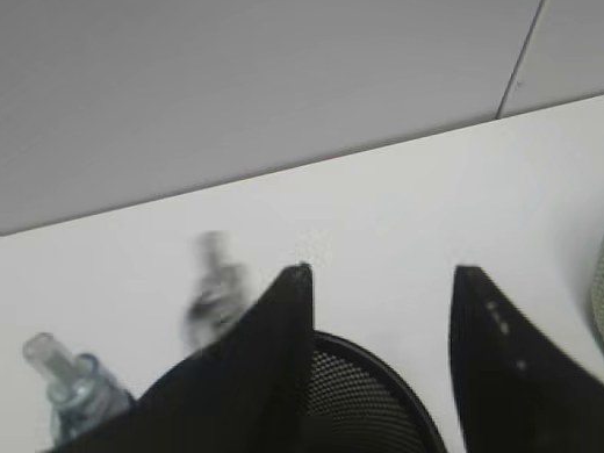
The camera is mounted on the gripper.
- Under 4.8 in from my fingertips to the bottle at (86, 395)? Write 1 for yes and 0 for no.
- 1
